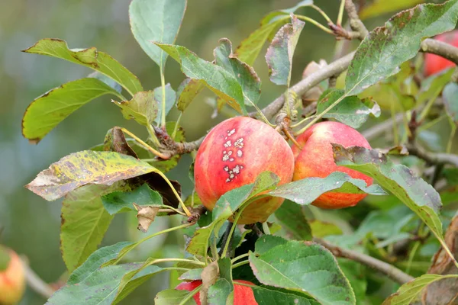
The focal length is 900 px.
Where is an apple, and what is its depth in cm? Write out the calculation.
Pixel: (241, 163)
Endpoints: (197, 193), (282, 137)
Apparent span = √((282 − 197)² + (193 − 137)²) = 102 px
Real span ≈ 6.5 cm
Distance = focal length × real span ÷ apparent span = 900 × 6.5 ÷ 102 = 57.4 cm
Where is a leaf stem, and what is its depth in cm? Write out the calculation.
Pixel: (144, 144)
Endpoints: (121, 128), (166, 158)
Apparent span = √((166 − 121)² + (158 − 128)²) = 54 px
Real span ≈ 3.8 cm
Distance = focal length × real span ÷ apparent span = 900 × 3.8 ÷ 54 = 63.3 cm
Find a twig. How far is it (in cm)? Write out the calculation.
Pixel: (367, 261)
Endpoints: (313, 239), (412, 279)
Apparent span = √((412 − 313)² + (279 − 239)²) = 107 px
Real span ≈ 9.3 cm
Distance = focal length × real span ÷ apparent span = 900 × 9.3 ÷ 107 = 78.2 cm
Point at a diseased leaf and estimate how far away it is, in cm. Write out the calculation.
Pixel: (86, 171)
Endpoints: (27, 185), (146, 162)
Apparent span = √((146 − 27)² + (185 − 162)²) = 121 px
Real span ≈ 7.7 cm
Distance = focal length × real span ÷ apparent span = 900 × 7.7 ÷ 121 = 57.3 cm
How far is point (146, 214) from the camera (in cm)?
56.5
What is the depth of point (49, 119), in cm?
69.6
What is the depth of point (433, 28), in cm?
60.0
